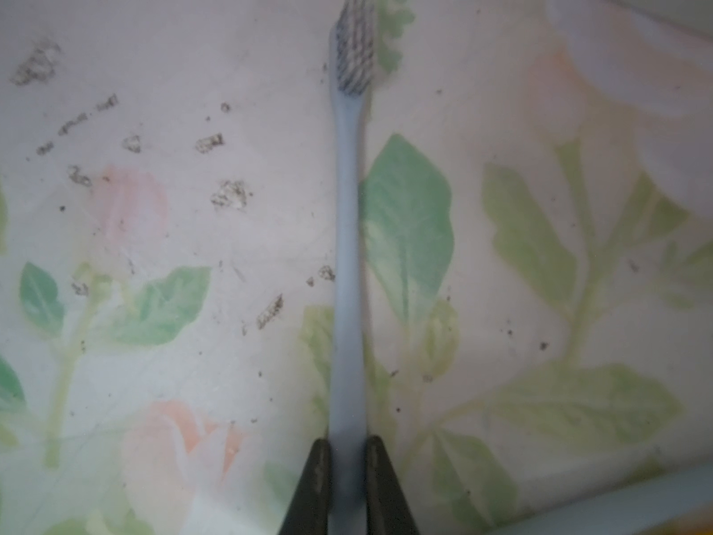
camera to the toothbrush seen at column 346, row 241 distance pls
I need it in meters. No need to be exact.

0.09 m

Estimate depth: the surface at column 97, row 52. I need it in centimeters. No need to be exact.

9 cm

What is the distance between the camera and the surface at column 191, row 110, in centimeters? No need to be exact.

9 cm

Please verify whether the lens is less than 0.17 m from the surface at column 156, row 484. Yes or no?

yes

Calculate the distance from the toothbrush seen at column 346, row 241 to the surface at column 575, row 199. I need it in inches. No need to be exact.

3 in

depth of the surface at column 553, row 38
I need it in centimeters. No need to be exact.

9 cm

